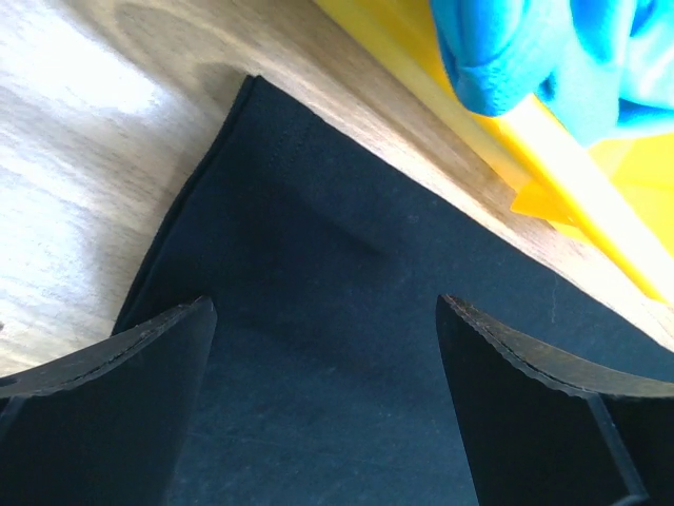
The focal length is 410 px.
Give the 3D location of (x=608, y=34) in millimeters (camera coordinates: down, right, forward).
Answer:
(-55, 66, 100)

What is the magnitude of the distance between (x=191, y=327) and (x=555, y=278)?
179 millimetres

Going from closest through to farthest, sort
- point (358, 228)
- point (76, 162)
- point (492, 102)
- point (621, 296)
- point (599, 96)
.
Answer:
point (492, 102), point (599, 96), point (76, 162), point (358, 228), point (621, 296)

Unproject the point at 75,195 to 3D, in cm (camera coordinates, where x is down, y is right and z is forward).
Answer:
(-2.0, -8.3, 12.9)

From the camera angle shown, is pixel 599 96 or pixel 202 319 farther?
pixel 202 319

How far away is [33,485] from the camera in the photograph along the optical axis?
0.07 meters

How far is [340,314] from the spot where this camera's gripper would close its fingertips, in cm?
2.4

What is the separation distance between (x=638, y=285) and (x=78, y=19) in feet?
0.66

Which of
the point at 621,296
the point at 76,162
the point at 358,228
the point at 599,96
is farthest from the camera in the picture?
the point at 621,296

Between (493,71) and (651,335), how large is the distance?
0.27 metres

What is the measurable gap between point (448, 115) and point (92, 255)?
0.13 m

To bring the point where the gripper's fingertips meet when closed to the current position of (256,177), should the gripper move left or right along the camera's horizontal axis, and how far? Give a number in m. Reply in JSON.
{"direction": "left", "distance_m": 0.023}

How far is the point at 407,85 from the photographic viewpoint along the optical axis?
0.492 feet

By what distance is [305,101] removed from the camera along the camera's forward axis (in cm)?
14.5

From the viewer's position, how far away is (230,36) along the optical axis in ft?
0.43

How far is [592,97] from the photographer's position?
0.336ft

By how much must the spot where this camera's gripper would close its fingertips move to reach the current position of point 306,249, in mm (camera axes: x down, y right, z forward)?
(-20, -7, 9)

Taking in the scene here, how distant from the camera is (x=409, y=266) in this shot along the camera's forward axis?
177 mm

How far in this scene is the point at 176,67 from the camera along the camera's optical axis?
0.421 ft

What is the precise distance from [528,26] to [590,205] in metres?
0.08

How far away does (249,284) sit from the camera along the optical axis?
15.5 cm

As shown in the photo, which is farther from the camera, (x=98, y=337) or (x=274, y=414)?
(x=274, y=414)

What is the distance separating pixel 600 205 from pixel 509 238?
2.84 inches

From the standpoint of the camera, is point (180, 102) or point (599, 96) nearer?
point (599, 96)

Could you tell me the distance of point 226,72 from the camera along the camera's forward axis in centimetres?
13.3

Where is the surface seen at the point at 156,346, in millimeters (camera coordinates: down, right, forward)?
(23, -48, 106)

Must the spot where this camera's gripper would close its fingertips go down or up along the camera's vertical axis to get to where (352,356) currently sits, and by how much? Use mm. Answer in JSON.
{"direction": "down", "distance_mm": 26}
